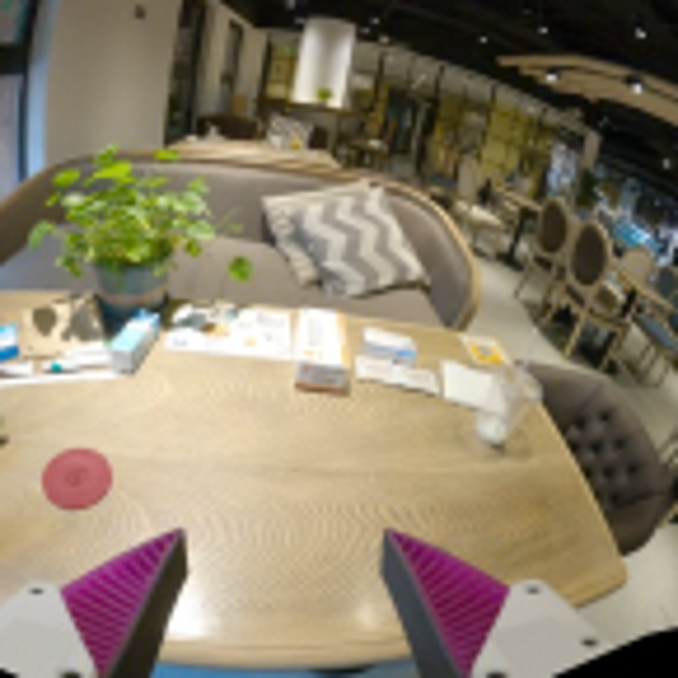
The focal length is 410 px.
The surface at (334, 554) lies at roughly 15.5 in from the camera.
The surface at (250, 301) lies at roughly 48.0 in from the camera.
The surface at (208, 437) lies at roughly 19.3 in from the camera.
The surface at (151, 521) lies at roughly 14.6 in from the camera.
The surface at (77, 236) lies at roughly 20.9 in from the camera.
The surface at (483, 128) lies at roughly 215.3 in from the camera.
